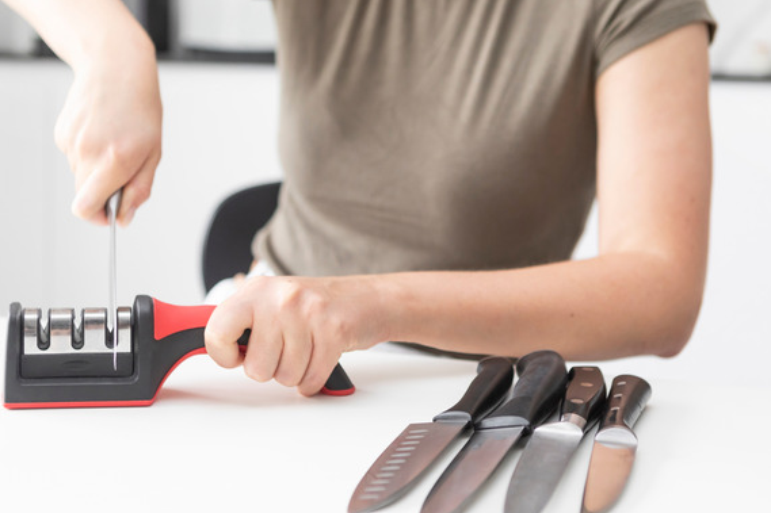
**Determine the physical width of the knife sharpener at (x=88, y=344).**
57 millimeters

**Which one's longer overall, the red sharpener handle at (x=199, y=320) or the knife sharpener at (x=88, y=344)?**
The knife sharpener

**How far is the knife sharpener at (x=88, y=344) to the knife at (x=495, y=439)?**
253 millimeters

